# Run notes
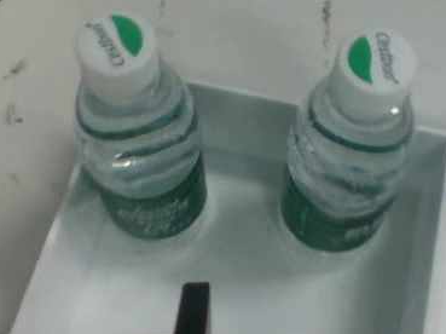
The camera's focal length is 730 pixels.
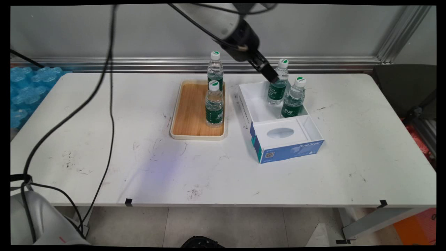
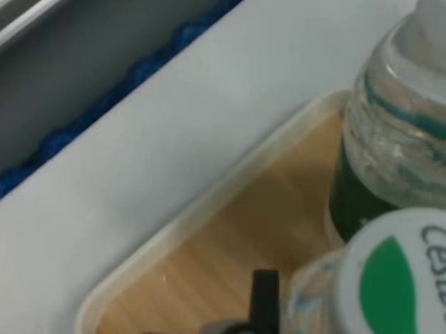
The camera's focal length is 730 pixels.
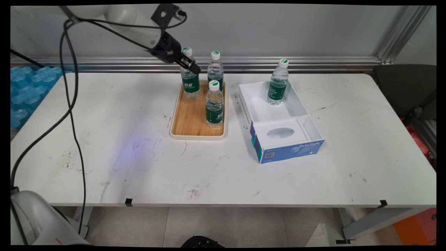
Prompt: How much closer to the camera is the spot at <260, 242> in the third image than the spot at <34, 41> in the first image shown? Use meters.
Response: 0.163 metres

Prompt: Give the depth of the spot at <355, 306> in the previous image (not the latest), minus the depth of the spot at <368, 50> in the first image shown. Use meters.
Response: -0.145 metres

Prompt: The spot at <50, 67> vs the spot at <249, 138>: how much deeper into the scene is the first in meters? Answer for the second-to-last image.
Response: 0.209 metres

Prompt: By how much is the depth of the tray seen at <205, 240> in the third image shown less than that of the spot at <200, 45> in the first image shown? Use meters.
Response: 0.155 metres

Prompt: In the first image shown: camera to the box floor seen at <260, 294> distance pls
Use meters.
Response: 0.434 metres

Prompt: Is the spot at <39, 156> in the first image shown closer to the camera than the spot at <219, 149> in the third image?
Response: No

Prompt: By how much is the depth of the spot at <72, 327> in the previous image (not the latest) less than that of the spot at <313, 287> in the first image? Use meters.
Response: 0.085 metres

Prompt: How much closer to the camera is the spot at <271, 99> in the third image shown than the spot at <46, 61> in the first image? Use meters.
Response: 0.117 metres

